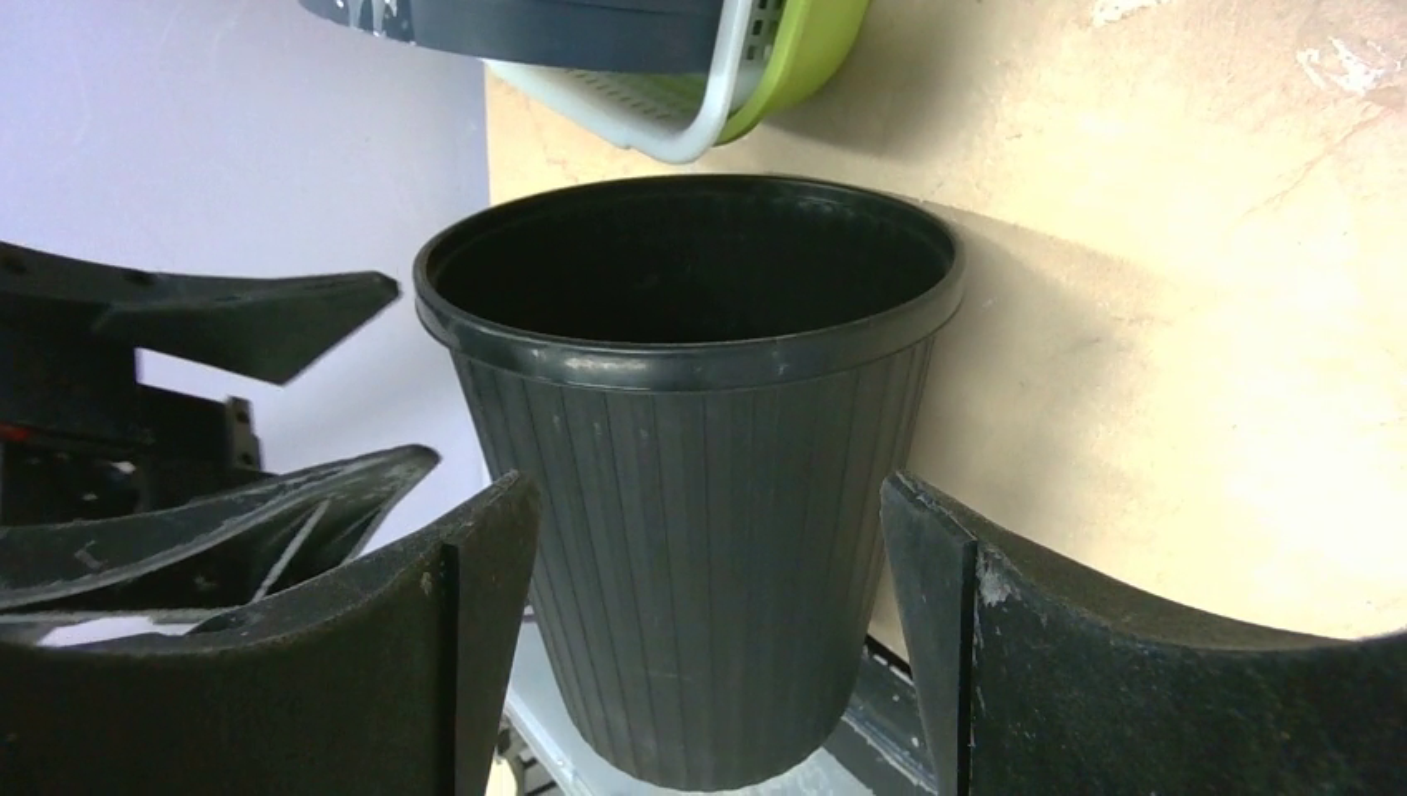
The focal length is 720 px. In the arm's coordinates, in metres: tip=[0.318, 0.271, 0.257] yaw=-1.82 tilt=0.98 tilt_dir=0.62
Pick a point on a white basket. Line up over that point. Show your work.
White basket: at (657, 115)
Where the gripper would land: (1141, 320)
Offset right in the image: about -0.198 m
Offset up in the image: about 0.086 m
Image right, in the arm's axes = (cos(yaw), sin(yaw)) = (cos(-1.82), sin(-1.82)) = (-0.247, -0.969)
Image up, in the arm's axes = (-sin(yaw), cos(yaw)) = (0.969, -0.247)
Move = offset right * image right + offset up * image up = -0.198 * (-0.247, -0.969) + 0.086 * (0.969, -0.247) = (0.132, 0.171) m
Goal = tip + move = (0.318, 0.271) + (0.132, 0.171) = (0.450, 0.442) m
Distance to move = sqrt(0.132^2 + 0.171^2) = 0.216 m
Lined up already (within 0.02 m)? 0.216 >= 0.02, so no
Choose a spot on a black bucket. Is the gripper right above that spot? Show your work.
Black bucket: at (686, 322)
Where the gripper would land: (1141, 320)
Offset right in the image: about -0.234 m
Offset up in the image: about -0.030 m
Image right, in the arm's axes = (cos(yaw), sin(yaw)) = (cos(-1.82), sin(-1.82)) = (-0.247, -0.969)
Image up, in the arm's axes = (-sin(yaw), cos(yaw)) = (0.969, -0.247)
Move = offset right * image right + offset up * image up = -0.234 * (-0.247, -0.969) + (-0.030) * (0.969, -0.247) = (0.029, 0.234) m
Goal = tip + move = (0.318, 0.271) + (0.029, 0.234) = (0.347, 0.505) m
Distance to move = sqrt(0.029^2 + 0.234^2) = 0.236 m
Lined up (within 0.02 m)? 0.236 >= 0.02, so no
